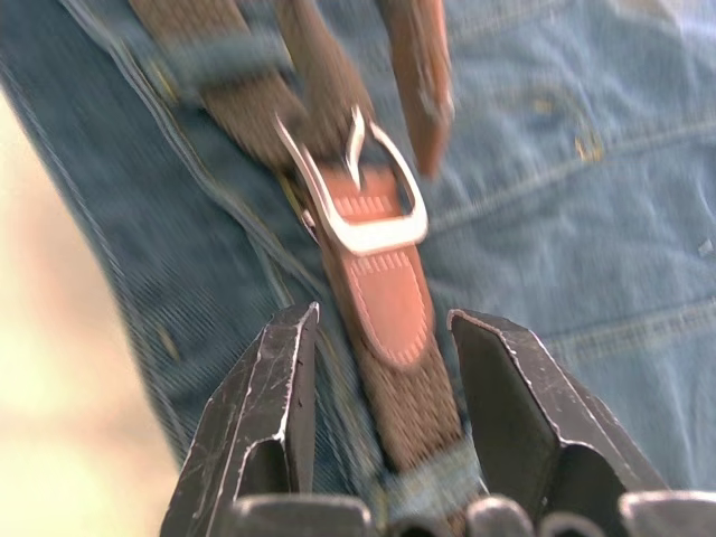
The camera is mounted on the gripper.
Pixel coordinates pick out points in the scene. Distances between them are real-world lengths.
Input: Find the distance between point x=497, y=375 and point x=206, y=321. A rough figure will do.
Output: Approximately 73 mm.
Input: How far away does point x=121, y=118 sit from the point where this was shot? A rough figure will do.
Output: 117 mm from the camera.
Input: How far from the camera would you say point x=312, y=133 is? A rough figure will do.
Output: 127 mm from the camera.
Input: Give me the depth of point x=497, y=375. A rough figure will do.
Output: Point x=497, y=375 sits about 76 mm away.
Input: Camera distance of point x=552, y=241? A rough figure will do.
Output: Point x=552, y=241 sits about 180 mm away.
